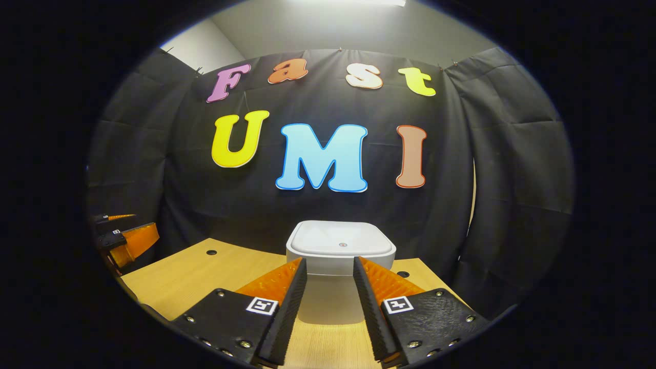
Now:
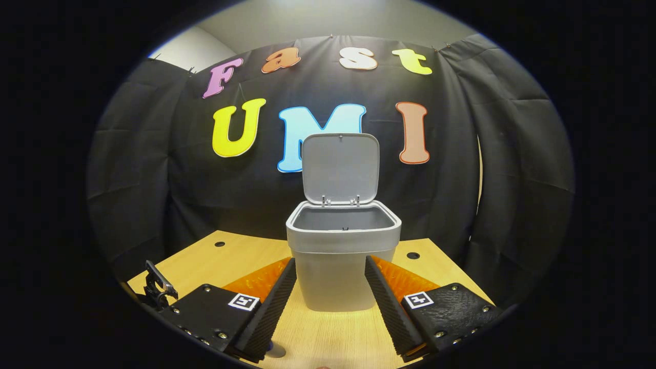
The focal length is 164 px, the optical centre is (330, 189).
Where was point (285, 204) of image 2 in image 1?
[281, 220]
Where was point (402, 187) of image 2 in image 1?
[396, 210]
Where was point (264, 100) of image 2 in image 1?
[268, 113]
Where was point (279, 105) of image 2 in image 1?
[282, 119]
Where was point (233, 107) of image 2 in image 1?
[236, 117]
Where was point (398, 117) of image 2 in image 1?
[398, 140]
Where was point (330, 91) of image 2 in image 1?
[334, 110]
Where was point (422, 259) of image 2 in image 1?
[411, 277]
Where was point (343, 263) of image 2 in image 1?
[338, 284]
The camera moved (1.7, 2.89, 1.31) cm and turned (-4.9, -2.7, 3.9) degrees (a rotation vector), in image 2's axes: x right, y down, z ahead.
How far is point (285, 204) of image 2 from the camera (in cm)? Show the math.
Same point in image 1: (281, 220)
Lens distortion: too large to triangulate
Depth ≈ 65.6 cm
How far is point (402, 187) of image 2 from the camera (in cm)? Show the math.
Same point in image 1: (396, 210)
Lens distortion: small
Without the rotation = (396, 210) rotated by (4.9, 2.7, -3.9) degrees = (406, 191)
Disparity in x = 406 - 402 = 4 px, too small to triangulate
Depth ≈ 63.1 cm
